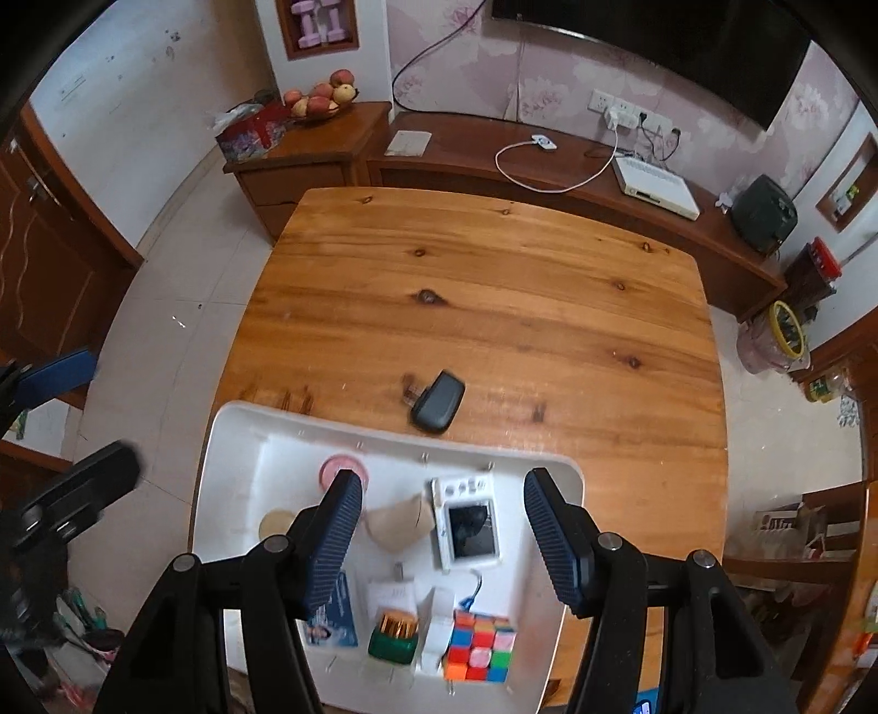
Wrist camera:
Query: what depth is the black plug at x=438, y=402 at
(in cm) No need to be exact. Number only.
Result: 31
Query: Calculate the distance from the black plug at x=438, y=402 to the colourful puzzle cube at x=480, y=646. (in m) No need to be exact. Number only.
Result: 0.22
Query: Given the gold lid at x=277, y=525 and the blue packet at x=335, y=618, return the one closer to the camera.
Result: blue packet
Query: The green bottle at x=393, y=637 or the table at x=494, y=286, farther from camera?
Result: table
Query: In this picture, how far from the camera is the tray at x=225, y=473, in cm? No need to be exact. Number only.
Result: 26
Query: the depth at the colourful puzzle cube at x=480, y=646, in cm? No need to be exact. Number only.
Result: 22
